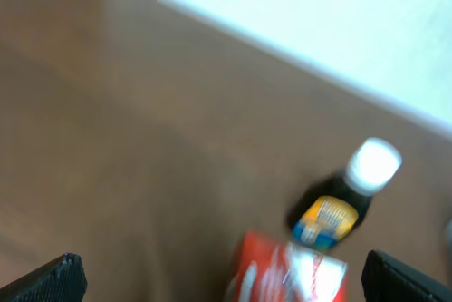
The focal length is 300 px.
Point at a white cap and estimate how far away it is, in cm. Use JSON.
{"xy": [374, 163], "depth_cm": 20.9}
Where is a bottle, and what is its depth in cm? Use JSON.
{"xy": [328, 212], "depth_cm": 24.4}
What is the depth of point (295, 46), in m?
0.572
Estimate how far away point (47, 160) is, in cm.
27.0
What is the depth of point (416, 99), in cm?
53.7
